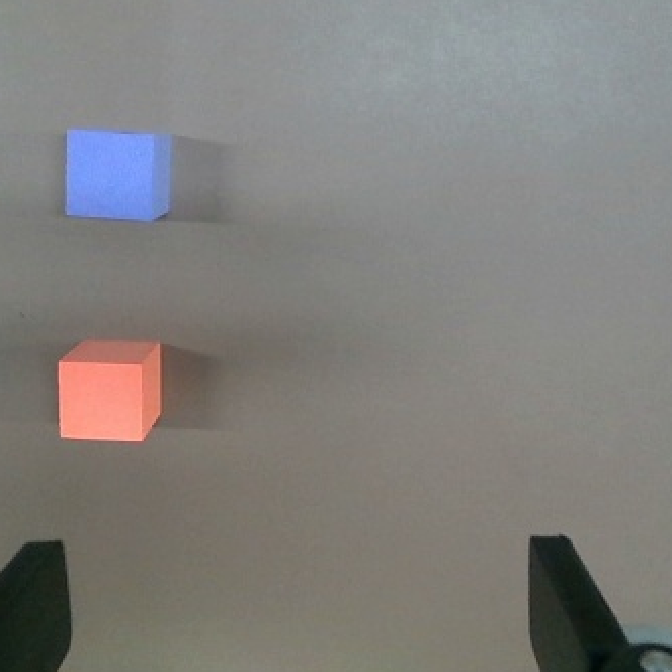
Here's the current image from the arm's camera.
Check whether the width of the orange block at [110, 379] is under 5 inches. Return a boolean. true
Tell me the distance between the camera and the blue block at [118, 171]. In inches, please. 21.4 inches from the camera.
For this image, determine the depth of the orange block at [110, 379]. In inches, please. Roughly 22.6 inches from the viewpoint.
